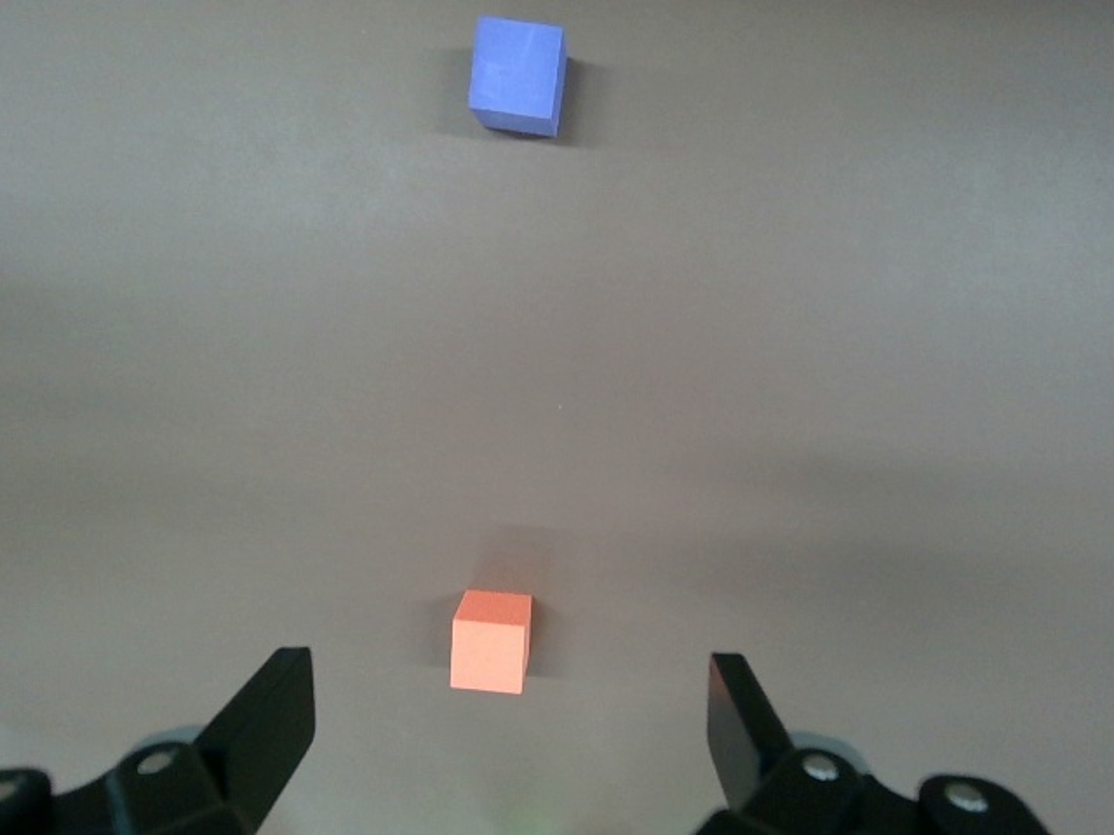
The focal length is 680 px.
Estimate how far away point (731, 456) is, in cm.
57.7
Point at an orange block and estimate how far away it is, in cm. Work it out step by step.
Pixel: (493, 618)
Edges: (486, 690), (494, 592)
Size in pixels = √((494 - 486)² + (690 - 592)²) = 98 px
True size ≈ 8.2 cm
Depth = focal length × true size / size in pixels = 680 × 8.2 / 98 = 56.9 cm
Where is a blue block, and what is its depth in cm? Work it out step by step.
Pixel: (519, 60)
Edges: (472, 71), (562, 82)
Size in pixels = √((562 - 472)² + (82 - 71)²) = 91 px
True size ≈ 6.3 cm
Depth = focal length × true size / size in pixels = 680 × 6.3 / 91 = 47.1 cm
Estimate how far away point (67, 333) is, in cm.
57.7
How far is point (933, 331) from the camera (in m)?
0.548
